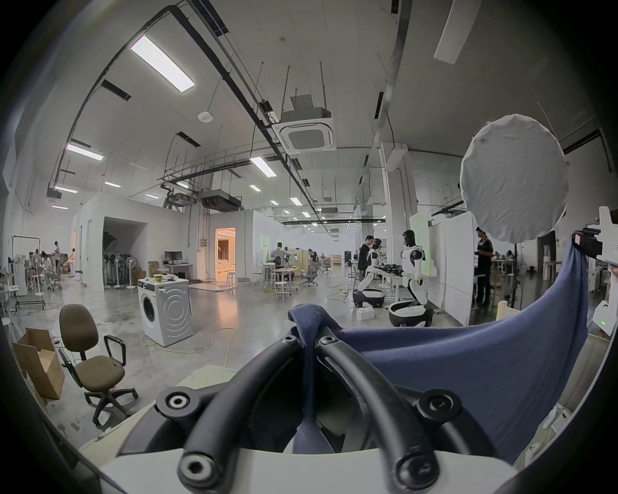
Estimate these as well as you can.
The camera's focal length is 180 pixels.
Out of the surface at [208, 294] and the surface at [369, 275], the one further from the camera is the surface at [208, 294].
Comparing the surface at [416, 120] and the surface at [354, 138], the smaller distance from the camera belongs to the surface at [416, 120].
In camera coordinates, the surface at [174, 194] has a depth of 598cm.
